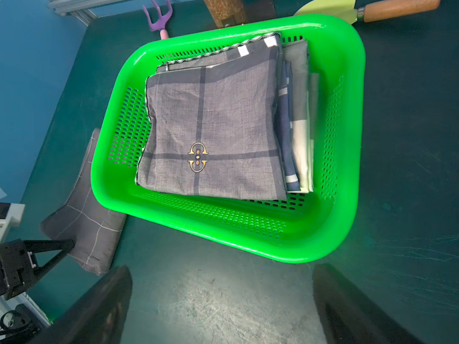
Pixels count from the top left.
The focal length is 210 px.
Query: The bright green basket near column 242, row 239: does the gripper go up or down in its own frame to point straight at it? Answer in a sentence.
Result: To aim directly at the bright green basket near column 242, row 239, the end effector must shift, in its own frame, down.
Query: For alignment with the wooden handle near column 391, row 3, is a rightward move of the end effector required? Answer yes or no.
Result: yes
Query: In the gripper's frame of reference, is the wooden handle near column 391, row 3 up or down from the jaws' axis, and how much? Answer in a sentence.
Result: From the hand camera's perspective, the wooden handle near column 391, row 3 is offset from the gripper centerline by 0.141 m up.
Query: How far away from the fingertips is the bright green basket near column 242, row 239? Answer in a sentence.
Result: The bright green basket near column 242, row 239 sits 0.134 m from the gripper's fingertips.
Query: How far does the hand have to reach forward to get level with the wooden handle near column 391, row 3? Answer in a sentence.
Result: Looking down the gripper's axis, the fingertips are behind the wooden handle near column 391, row 3 by 0.295 m.
